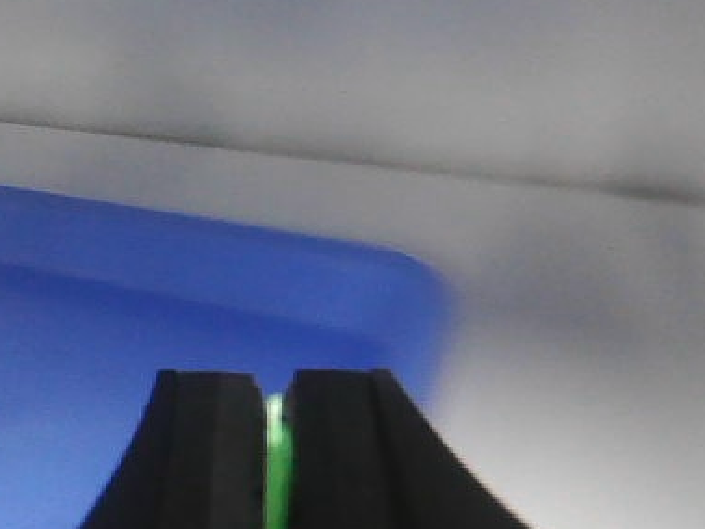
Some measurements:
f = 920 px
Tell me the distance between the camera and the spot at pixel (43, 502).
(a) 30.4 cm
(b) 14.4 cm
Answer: a
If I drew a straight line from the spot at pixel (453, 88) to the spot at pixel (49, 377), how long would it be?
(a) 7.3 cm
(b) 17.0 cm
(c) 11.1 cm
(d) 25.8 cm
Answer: d
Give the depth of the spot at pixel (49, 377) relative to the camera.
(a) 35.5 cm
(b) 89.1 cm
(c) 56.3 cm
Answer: a
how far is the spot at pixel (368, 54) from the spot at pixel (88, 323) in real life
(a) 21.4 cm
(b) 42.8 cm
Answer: a
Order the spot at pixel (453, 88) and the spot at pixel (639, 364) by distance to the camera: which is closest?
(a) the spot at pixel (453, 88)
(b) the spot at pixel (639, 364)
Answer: b
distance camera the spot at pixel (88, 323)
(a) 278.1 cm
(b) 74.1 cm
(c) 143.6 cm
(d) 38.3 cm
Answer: d
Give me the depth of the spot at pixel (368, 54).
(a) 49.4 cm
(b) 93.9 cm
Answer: a
